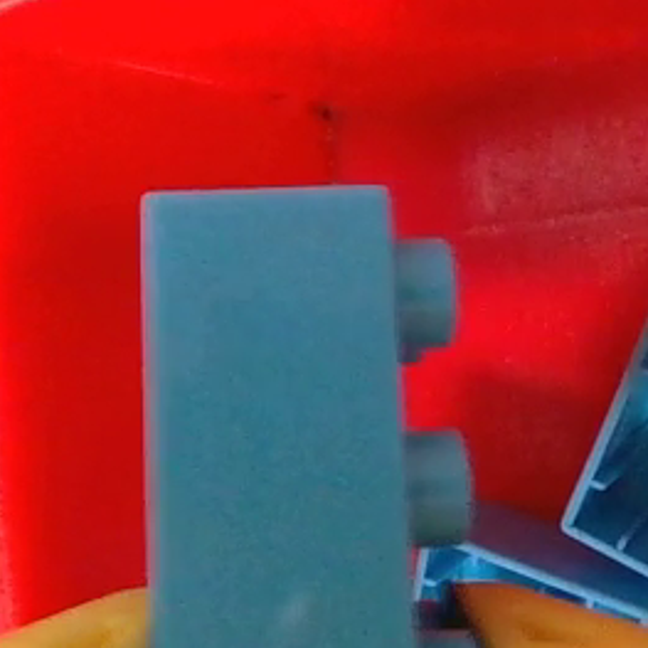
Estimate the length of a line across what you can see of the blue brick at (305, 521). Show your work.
Physical size ≈ 2.5 cm
Opposite edges: (150, 525), (453, 519)
Apparent size = √((453 - 150)² + (525 - 519)²) = 303 px
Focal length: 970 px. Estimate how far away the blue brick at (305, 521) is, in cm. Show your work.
Distance = focal length · physical size / apparent size = 970 · 2.5 / 303 = 8.0 cm
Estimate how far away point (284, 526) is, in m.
0.073
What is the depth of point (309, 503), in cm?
7.3
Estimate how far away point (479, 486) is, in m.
0.154
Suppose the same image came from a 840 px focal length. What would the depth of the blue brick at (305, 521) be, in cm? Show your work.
Distance = focal length · physical size / apparent size = 840 · 2.5 / 303 = 6.9 cm
